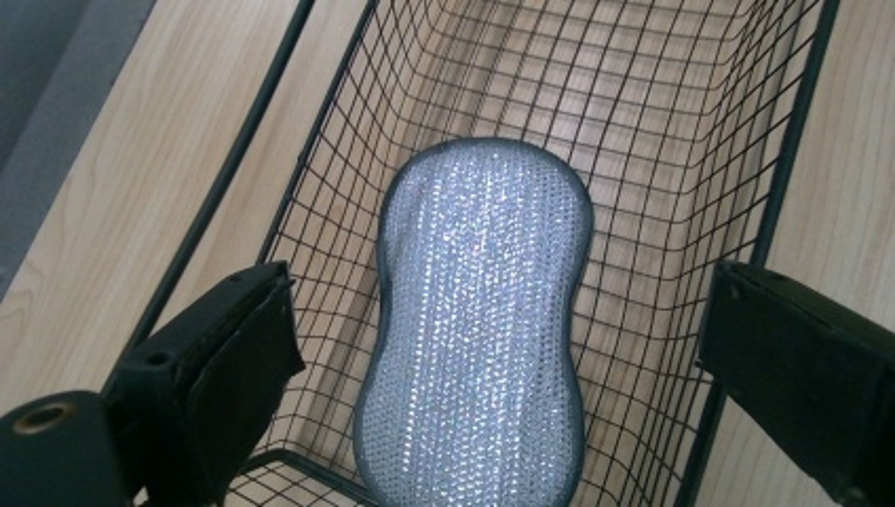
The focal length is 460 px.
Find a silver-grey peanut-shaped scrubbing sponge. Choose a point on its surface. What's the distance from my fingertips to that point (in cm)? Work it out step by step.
Where the fingertips would meet: pixel (486, 284), depth ≈ 11.4 cm
Silver-grey peanut-shaped scrubbing sponge: pixel (478, 326), depth ≈ 19.4 cm
Ahead = object depth - fingertip depth = 19.4 - 11.4 = 8.0 cm
Right of the fingertips ≈ 0.3 cm
Down from the fingertips ≈ 2.3 cm
Distance = √(ahead² + right² + down²) = √(8.0² + 0.3² + 2.3²) = 8.3 cm
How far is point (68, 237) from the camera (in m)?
0.28
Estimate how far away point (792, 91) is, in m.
0.20
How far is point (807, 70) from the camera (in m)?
0.13
